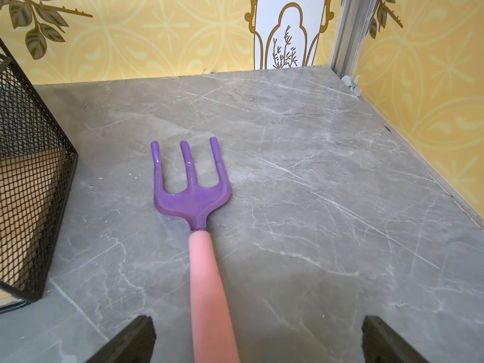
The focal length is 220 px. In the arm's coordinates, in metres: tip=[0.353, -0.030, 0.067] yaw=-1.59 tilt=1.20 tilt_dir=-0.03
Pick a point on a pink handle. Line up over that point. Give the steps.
Pink handle: at (217, 361)
Spot straight below the gripper: (252, 356)
Offset right in the picture ≈ -0.020 m
Offset up in the picture ≈ -0.004 m
Picture right, in the arm's axes = (cos(yaw), sin(yaw)) = (cos(-1.59), sin(-1.59)) = (-0.019, -1.000)
Picture up, in the arm's axes = (-sin(yaw), cos(yaw)) = (1.000, -0.019)
Move = offset right × picture right + offset up × picture up = -0.020 × (-0.019, -1.000) + (-0.004) × (1.000, -0.019) = (-0.004, 0.020) m
New position = tip + move = (0.353, -0.030) + (-0.004, 0.020) = (0.349, -0.010) m
Length of the move = √((-0.004)² + 0.020²) = 0.02040 m
Lined up before the move (within 0.02 m)? 0.02040 ≥ 0.02, so no
